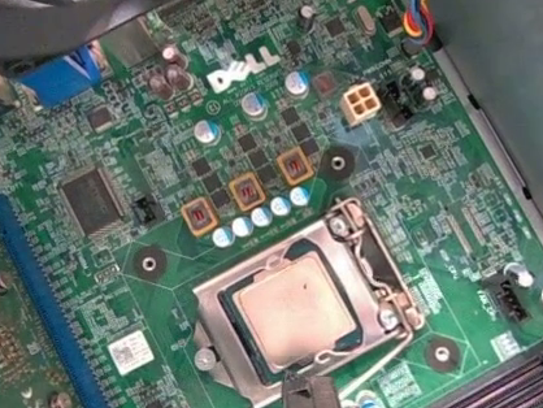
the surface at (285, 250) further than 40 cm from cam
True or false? false
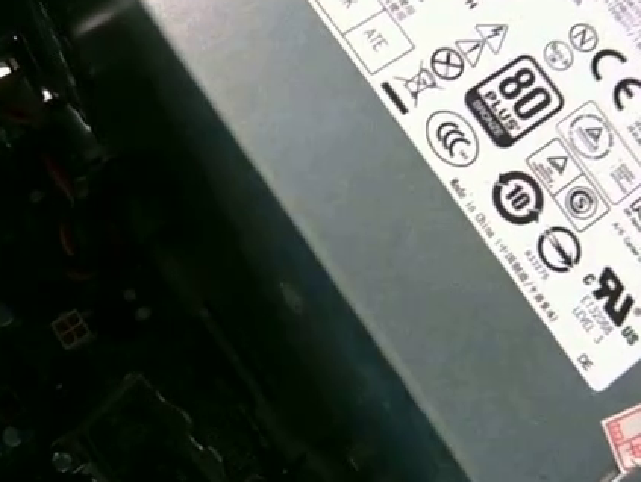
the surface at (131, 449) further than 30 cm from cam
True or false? false
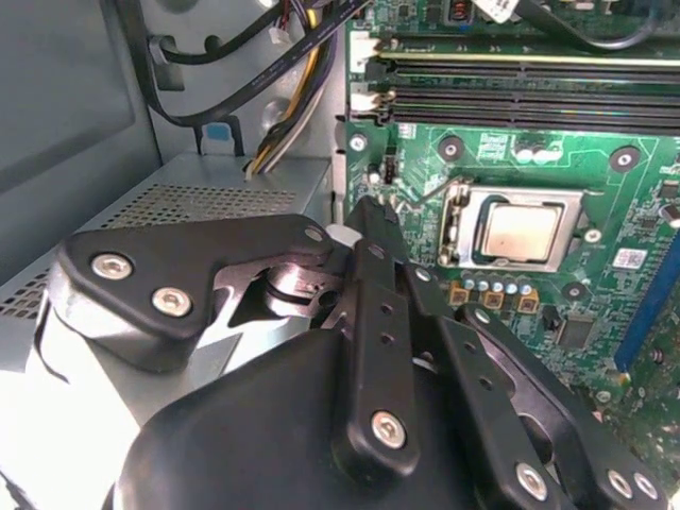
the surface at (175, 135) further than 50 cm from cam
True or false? false
